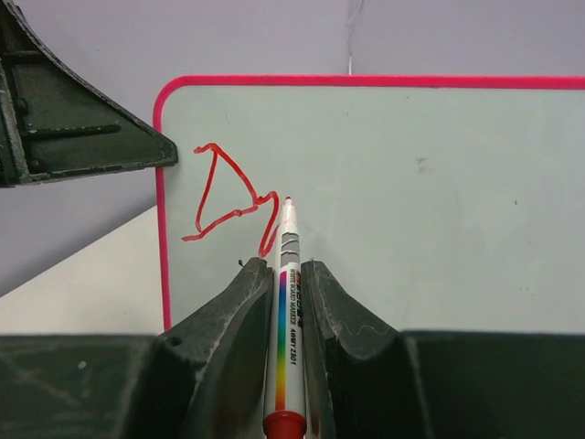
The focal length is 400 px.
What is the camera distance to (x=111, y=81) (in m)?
0.478

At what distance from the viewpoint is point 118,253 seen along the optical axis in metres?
0.519

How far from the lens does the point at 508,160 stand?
0.647ft

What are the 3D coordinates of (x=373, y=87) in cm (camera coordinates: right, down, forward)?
(4.3, -7.0, 21.0)

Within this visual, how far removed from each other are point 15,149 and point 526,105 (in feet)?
0.823

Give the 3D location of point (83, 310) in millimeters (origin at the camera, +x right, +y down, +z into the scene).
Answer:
(-243, 105, 458)

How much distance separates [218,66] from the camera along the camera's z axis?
1.863ft

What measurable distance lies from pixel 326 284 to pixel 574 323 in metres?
0.165

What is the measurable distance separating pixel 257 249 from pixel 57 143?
0.411 ft

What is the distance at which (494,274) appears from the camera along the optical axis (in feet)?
0.684

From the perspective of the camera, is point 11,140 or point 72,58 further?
point 72,58

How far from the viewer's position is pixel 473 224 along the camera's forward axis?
20.8cm

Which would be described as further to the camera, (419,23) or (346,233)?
(419,23)

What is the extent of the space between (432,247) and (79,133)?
0.662ft

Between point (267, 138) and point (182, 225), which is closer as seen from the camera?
point (267, 138)

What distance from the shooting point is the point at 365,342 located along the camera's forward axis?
0.238 ft

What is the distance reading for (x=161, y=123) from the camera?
0.249m

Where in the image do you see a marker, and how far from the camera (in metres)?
(289,275), 0.141 metres
